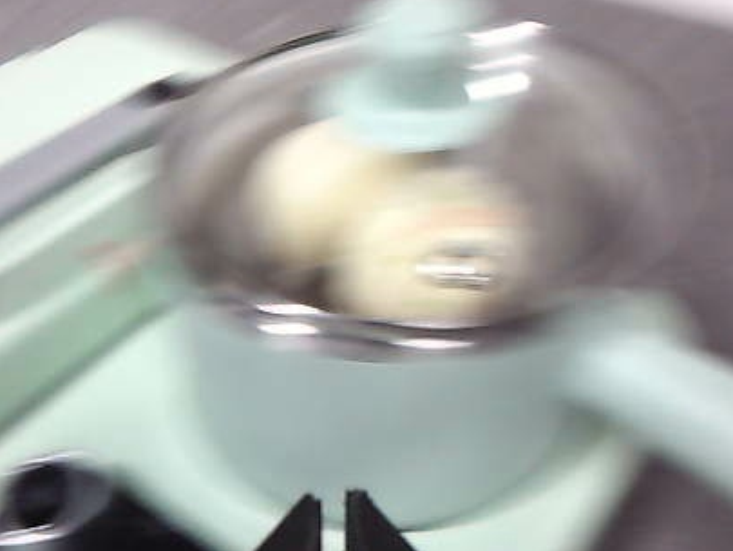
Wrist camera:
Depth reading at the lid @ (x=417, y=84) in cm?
22.7 cm.
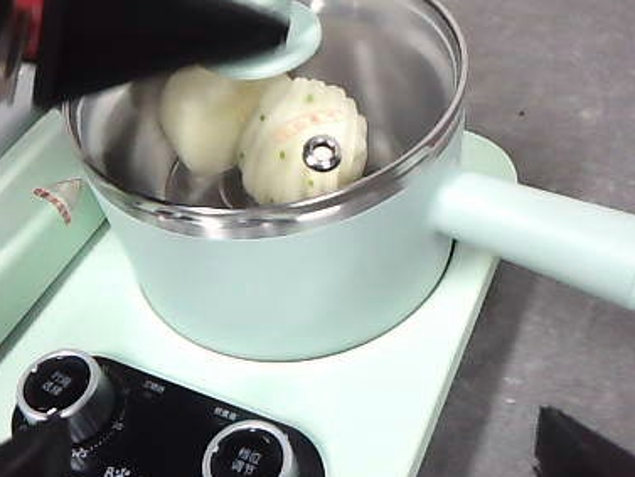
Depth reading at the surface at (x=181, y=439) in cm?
29.6 cm.
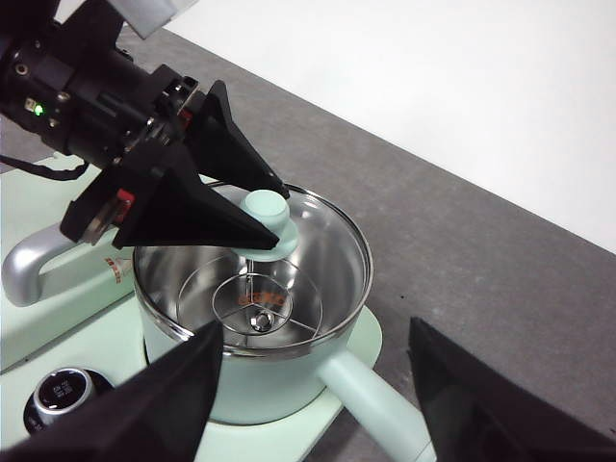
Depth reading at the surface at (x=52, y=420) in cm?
26.5 cm.
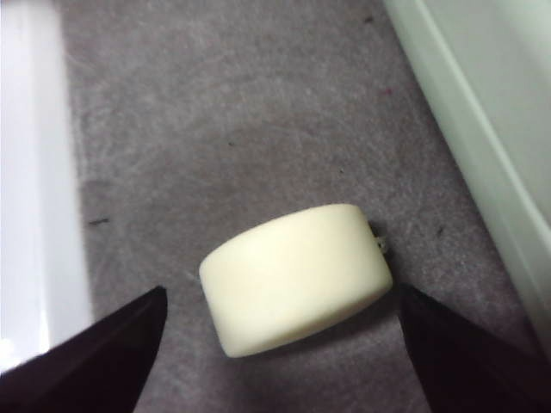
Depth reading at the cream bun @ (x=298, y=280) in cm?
11.6 cm.
